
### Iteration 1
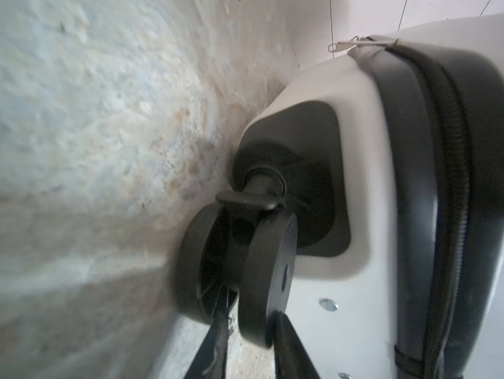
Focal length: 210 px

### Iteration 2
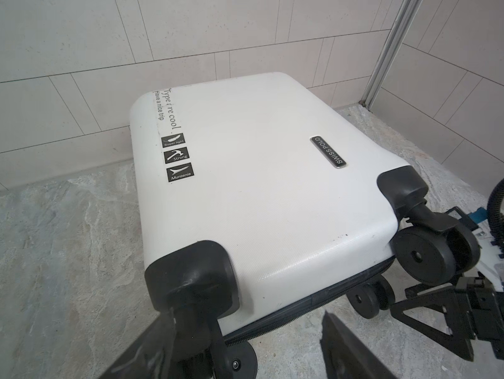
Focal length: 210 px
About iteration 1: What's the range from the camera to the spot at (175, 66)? 99 mm
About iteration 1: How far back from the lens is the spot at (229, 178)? 136 mm
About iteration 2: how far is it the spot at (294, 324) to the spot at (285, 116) 295 mm
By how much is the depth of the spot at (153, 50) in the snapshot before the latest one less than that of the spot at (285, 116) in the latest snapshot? 210 mm
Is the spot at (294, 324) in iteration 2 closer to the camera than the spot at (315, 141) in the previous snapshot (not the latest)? No
